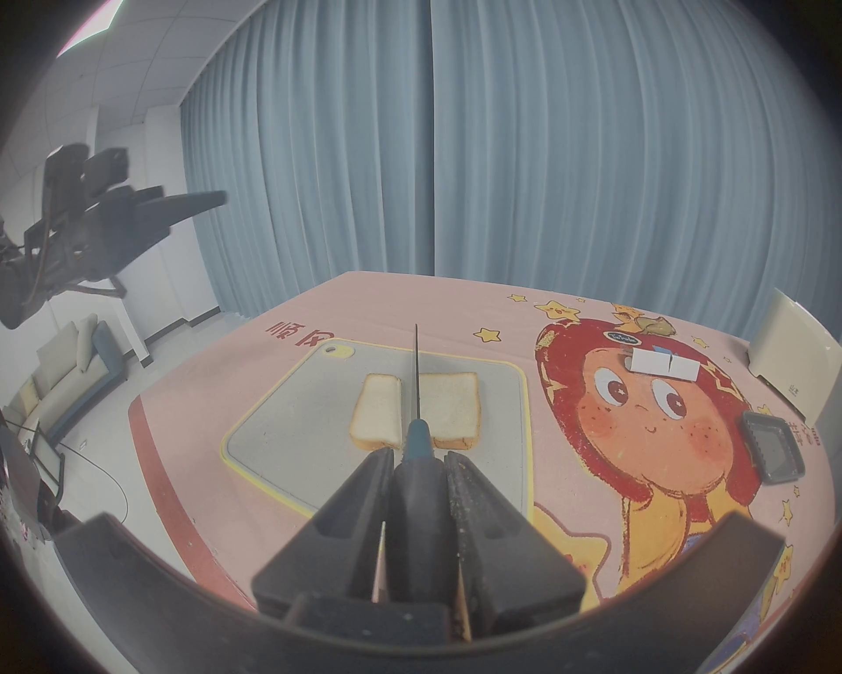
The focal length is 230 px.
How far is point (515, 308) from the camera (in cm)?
36.7
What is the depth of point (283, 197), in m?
1.128
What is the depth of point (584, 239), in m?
0.670
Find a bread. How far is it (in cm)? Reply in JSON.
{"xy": [375, 422], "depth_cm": 17.1}
